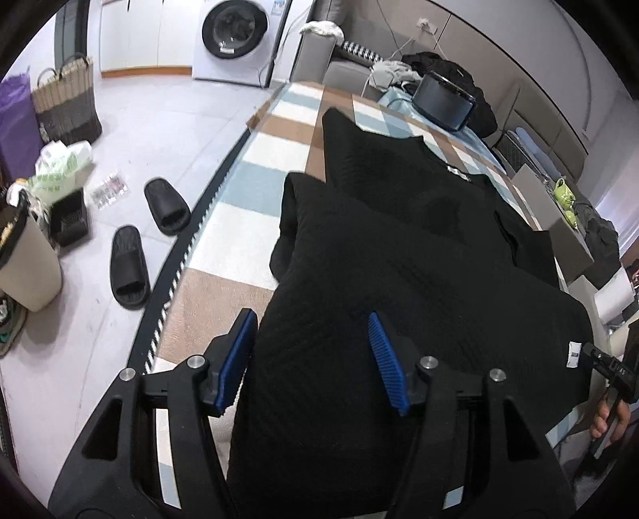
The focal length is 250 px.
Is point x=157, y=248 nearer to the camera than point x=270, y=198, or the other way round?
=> Point x=270, y=198
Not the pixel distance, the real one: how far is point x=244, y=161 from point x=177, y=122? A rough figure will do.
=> 1.56 meters
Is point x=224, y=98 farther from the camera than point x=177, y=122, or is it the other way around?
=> Point x=224, y=98
